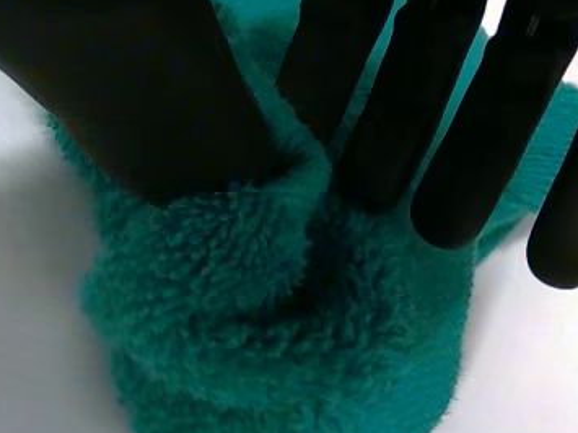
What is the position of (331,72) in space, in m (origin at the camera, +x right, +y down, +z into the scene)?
(0.009, -0.029, 0.133)

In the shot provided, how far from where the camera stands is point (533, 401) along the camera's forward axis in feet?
0.544

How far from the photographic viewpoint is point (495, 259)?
197 millimetres

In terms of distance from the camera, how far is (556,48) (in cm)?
12.2

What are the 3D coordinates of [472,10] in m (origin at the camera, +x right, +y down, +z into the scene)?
(0.038, -0.042, 0.131)

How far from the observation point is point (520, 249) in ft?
0.677

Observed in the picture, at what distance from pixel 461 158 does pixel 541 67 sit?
0.076 feet

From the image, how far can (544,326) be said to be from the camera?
0.189m

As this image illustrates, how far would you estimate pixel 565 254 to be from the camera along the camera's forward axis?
114 millimetres

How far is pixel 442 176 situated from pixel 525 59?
0.091ft

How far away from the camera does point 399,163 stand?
134 mm

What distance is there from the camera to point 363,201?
5.40 inches

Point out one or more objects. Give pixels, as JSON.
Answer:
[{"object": "green towel", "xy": [282, 368]}]

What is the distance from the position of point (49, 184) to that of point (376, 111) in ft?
0.234
